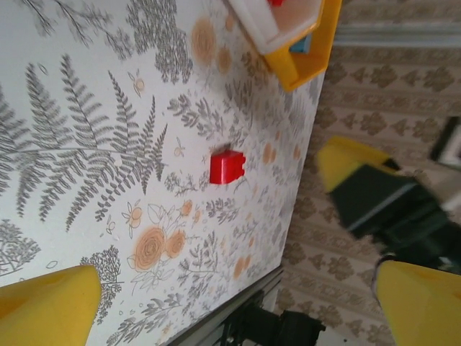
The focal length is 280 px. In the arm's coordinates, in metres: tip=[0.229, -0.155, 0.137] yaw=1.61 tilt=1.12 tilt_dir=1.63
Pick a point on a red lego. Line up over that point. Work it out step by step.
Red lego: at (226, 169)
Going straight down, the gripper lands at: (19, 199)
Error right in the image ≈ 0.194 m
Error up in the image ≈ -0.059 m (measured in the arm's xy plane; from this camera angle, the point appears above the landing spot)
Image right, in the arm's axes = (cos(yaw), sin(yaw)) = (cos(1.61), sin(1.61)) = (-0.039, 0.999)
Image up, in the arm's axes = (-sin(yaw), cos(yaw)) = (-0.999, -0.039)
Move = error right × image right + error up × image up = 0.194 × (-0.039, 0.999) + (-0.059) × (-0.999, -0.039) = (0.051, 0.196) m
Goal = tip + move = (0.229, -0.155) + (0.051, 0.196) = (0.280, 0.041) m
Distance to move = √(0.051² + 0.196²) = 0.203 m
Lined up before the move (within 0.02 m)? 0.203 ≥ 0.02, so no
